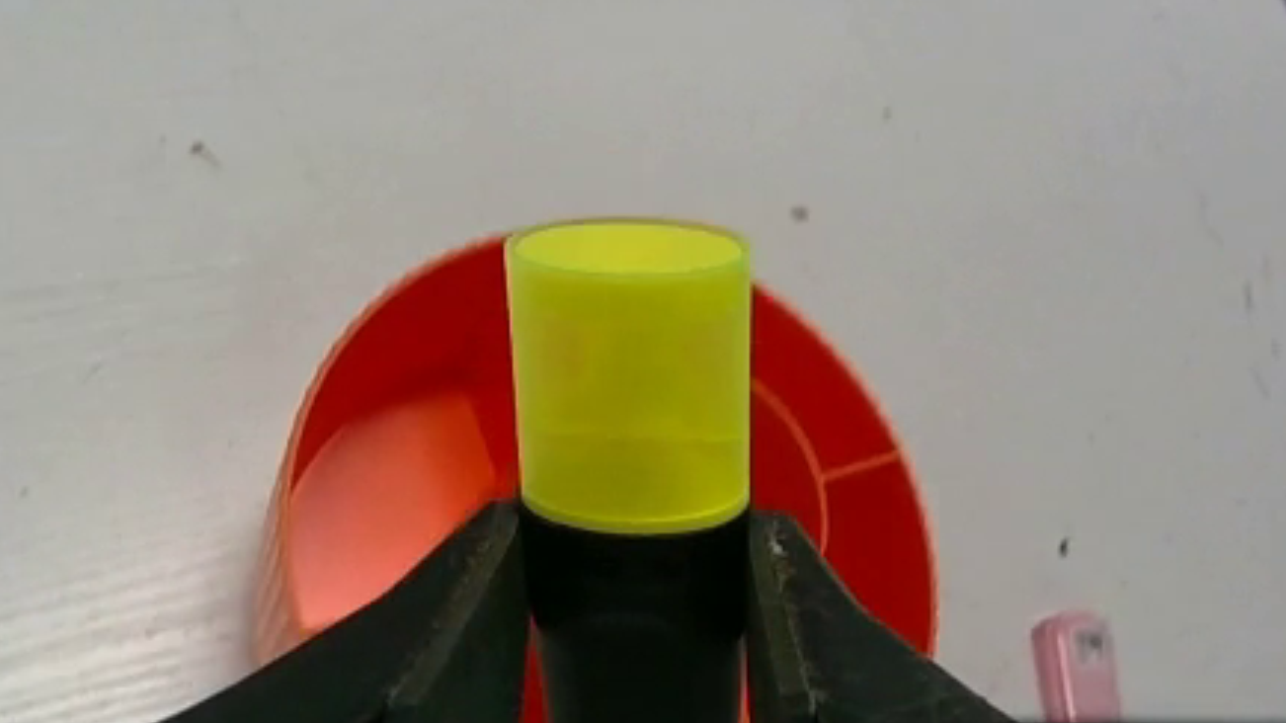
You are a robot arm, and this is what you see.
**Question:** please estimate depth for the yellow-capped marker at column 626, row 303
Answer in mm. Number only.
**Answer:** 118

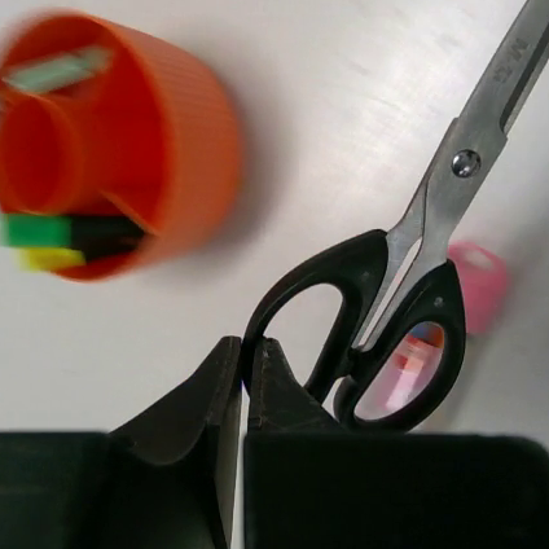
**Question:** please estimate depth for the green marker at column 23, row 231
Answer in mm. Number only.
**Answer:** 282

